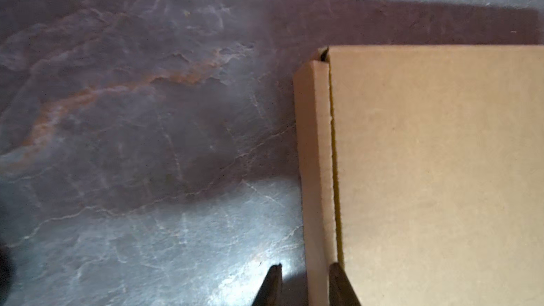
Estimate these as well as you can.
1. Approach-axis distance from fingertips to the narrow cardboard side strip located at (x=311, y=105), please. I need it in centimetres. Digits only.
3.2
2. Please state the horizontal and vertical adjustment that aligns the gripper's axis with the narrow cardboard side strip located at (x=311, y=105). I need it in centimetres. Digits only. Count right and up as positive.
0.4, 5.7
